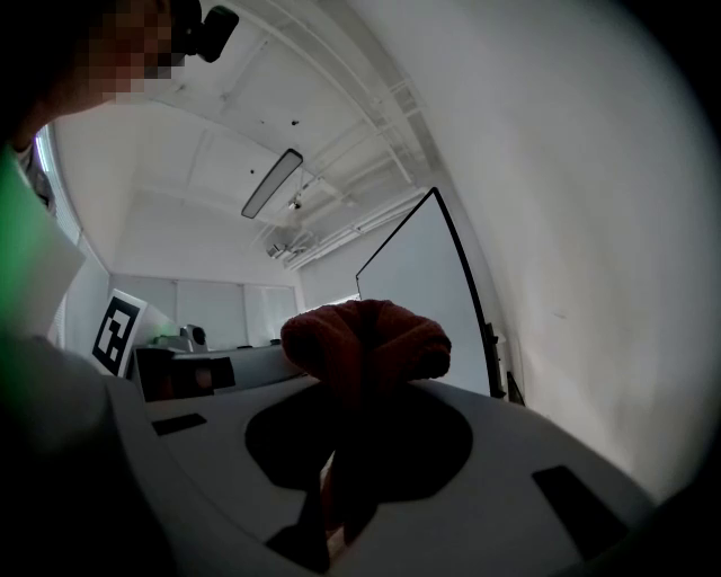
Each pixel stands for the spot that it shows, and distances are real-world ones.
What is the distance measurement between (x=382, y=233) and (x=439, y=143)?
1637mm

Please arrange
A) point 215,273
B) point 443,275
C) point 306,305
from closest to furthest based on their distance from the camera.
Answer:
1. point 443,275
2. point 215,273
3. point 306,305

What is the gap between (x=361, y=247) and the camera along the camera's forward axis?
3.13m

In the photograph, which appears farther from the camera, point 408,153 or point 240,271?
point 240,271

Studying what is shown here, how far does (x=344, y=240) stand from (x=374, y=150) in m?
1.58

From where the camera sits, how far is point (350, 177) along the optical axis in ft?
8.65

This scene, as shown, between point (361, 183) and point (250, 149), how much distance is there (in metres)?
1.87

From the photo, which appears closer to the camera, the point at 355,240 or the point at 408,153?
the point at 408,153

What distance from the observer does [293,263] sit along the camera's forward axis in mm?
3677

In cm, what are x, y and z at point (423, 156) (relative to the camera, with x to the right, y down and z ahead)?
(92.5, -196.3, 210.9)

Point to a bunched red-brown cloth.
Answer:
[366, 339]

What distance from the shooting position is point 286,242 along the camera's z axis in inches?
154.68

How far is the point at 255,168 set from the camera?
6.693 ft

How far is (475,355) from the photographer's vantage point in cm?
54.0

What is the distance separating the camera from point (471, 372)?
56.0 centimetres

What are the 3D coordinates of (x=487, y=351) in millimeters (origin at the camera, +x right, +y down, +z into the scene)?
(432, 222, 487)

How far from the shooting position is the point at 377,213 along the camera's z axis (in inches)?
99.08

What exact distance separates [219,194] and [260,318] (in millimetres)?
2402
